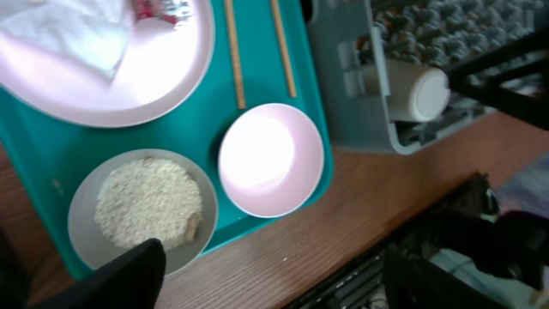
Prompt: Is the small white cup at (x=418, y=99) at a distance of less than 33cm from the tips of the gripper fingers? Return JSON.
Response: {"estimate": true}

